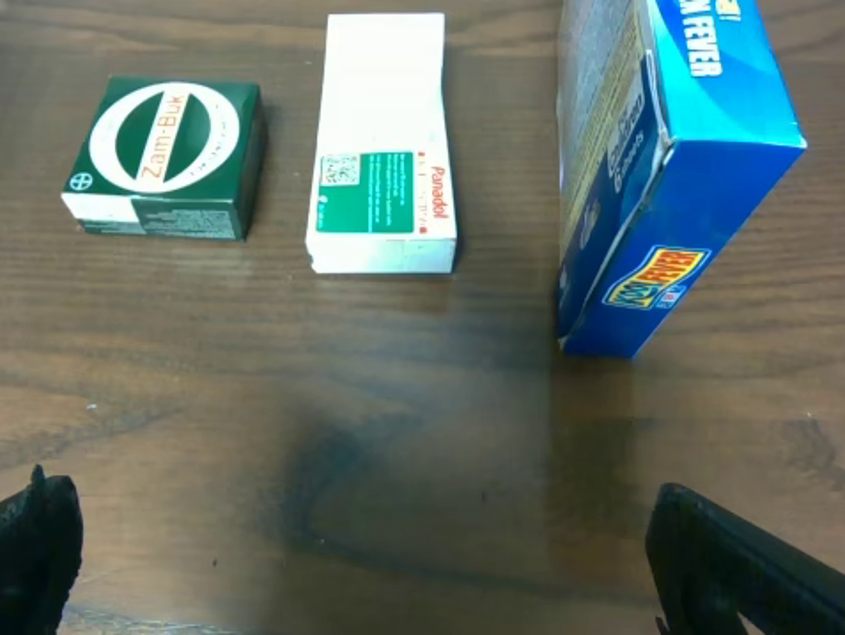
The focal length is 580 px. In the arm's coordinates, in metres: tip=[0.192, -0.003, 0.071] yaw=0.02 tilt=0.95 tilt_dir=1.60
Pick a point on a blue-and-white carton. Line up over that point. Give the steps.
Blue-and-white carton: pixel (672, 169)
Going straight down, the gripper lands at: (366, 577)
Offset right in the image ≈ 0.064 m
Offset up in the image ≈ 0.070 m
Image right, in the arm's axes = (cos(yaw), sin(yaw)) = (cos(0.02), sin(0.02)) = (1.000, 0.020)
Image up, in the arm's axes = (-sin(yaw), cos(yaw)) = (-0.020, 1.000)
Move = offset right · image right + offset up · image up = 0.064 · (1.000, 0.020) + 0.070 · (-0.020, 1.000) = (0.063, 0.071) m
Target = tip + move = (0.192, -0.003) + (0.063, 0.071) = (0.255, 0.068) m
Length of the move = √(0.063² + 0.071²) = 0.095 m
Lined up already (within 0.02 m)? 0.095 ≥ 0.02, so no
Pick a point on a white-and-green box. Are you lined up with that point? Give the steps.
White-and-green box: pixel (381, 146)
Going straight down, the gripper lands at: (366, 577)
Offset right in the image ≈ 0.005 m
Offset up in the image ≈ 0.141 m
Image right, in the arm's axes = (cos(yaw), sin(yaw)) = (cos(0.02), sin(0.02)) = (1.000, 0.020)
Image up, in the arm's axes = (-sin(yaw), cos(yaw)) = (-0.020, 1.000)
Move = offset right · image right + offset up · image up = 0.005 · (1.000, 0.020) + 0.141 · (-0.020, 1.000) = (0.002, 0.141) m
Target = tip + move = (0.192, -0.003) + (0.002, 0.141) = (0.194, 0.138) m
Length of the move = √(0.002² + 0.141²) = 0.141 m
Lined up (within 0.02 m)? 0.141 ≥ 0.02, so no
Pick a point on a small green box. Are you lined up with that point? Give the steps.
Small green box: pixel (165, 158)
Going straight down, the gripper lands at: (366, 577)
Offset right in the image ≈ -0.074 m
Offset up in the image ≈ 0.138 m
Image right, in the arm's axes = (cos(yaw), sin(yaw)) = (cos(0.02), sin(0.02)) = (1.000, 0.020)
Image up, in the arm's axes = (-sin(yaw), cos(yaw)) = (-0.020, 1.000)
Move = offset right · image right + offset up · image up = -0.074 · (1.000, 0.020) + 0.138 · (-0.020, 1.000) = (-0.077, 0.137) m
Target = tip + move = (0.192, -0.003) + (-0.077, 0.137) = (0.115, 0.134) m
Length of the move = √((-0.077)² + 0.137²) = 0.157 m
Lined up (within 0.02 m)? 0.157 ≥ 0.02, so no
